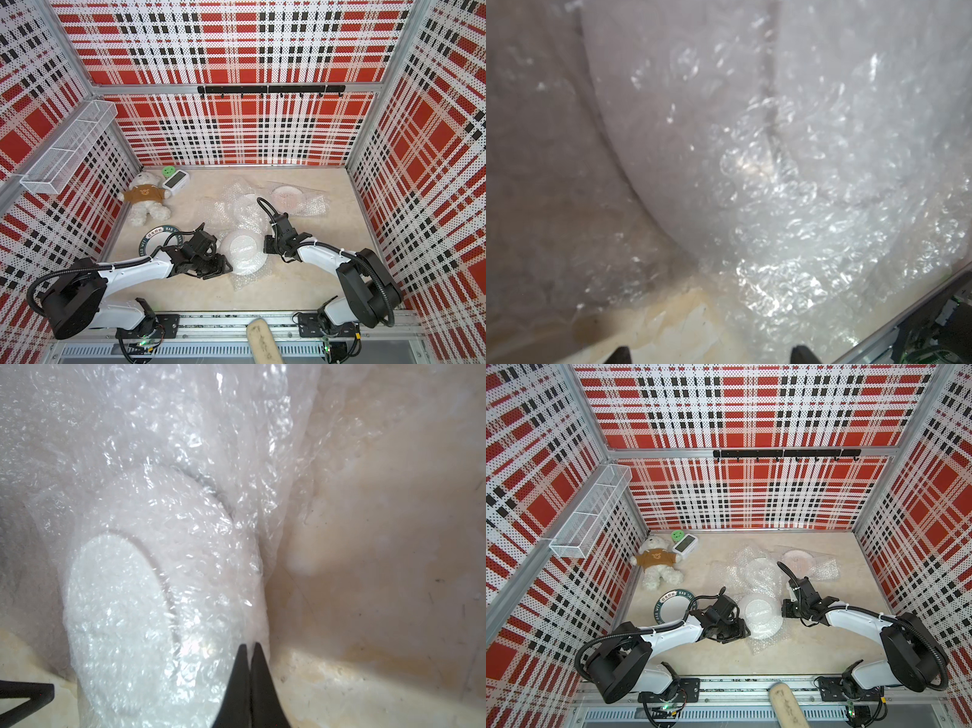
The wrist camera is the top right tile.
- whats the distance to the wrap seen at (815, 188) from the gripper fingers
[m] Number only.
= 0.076
